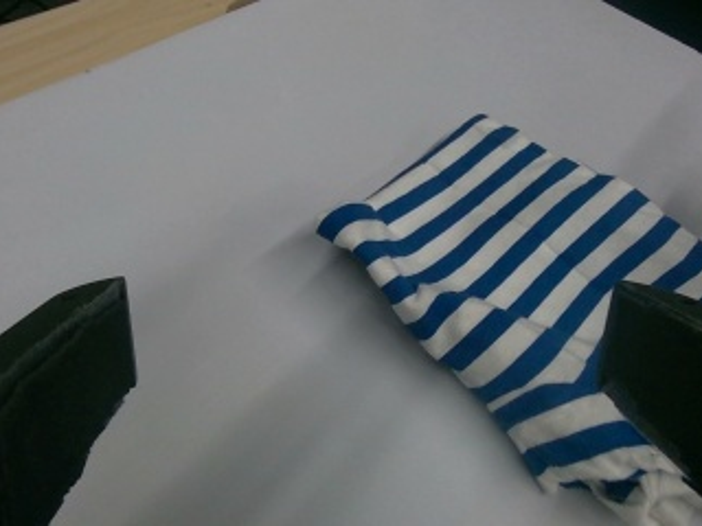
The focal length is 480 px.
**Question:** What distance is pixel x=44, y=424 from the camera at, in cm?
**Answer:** 5.9

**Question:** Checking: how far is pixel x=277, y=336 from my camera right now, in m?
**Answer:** 0.196

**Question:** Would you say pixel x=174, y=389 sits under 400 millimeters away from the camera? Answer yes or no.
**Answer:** Yes

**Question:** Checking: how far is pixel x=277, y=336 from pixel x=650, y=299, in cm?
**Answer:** 14.2

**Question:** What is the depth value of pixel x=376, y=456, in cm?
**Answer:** 17.8

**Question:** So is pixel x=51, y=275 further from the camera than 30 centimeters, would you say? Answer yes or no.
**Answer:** No

